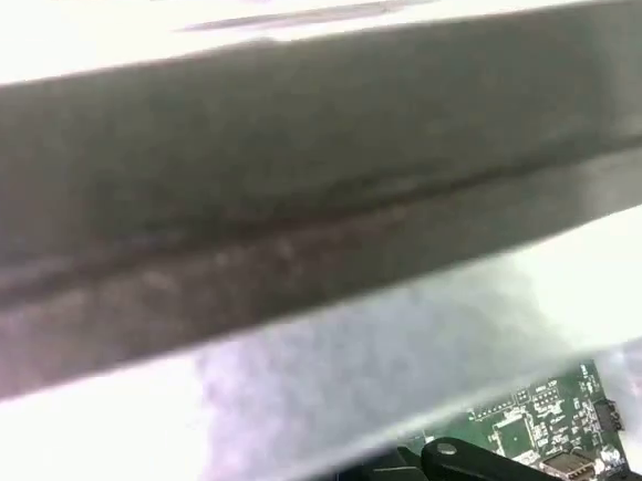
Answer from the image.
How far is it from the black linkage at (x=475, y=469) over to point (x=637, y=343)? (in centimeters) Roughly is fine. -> 15 centimeters.
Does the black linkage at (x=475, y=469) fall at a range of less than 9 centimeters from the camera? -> No.
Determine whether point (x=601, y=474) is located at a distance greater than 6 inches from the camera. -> Yes.
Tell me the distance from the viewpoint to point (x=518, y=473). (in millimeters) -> 125 millimeters.
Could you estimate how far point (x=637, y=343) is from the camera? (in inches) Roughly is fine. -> 9 inches.
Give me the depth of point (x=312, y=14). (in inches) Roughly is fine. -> 8 inches.
